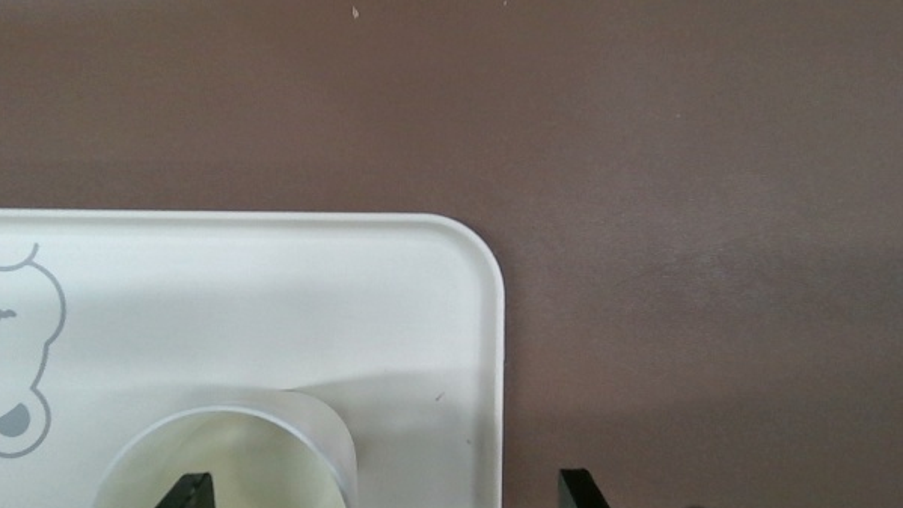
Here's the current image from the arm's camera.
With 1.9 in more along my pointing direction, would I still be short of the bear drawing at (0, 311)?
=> Yes
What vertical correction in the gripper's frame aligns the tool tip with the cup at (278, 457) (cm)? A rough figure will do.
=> Down: 3 cm
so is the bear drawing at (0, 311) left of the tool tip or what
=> Yes
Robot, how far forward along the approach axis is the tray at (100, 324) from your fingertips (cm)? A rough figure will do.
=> 9 cm
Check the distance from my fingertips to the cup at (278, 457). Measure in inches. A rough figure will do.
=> 4 in
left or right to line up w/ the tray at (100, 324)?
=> Left
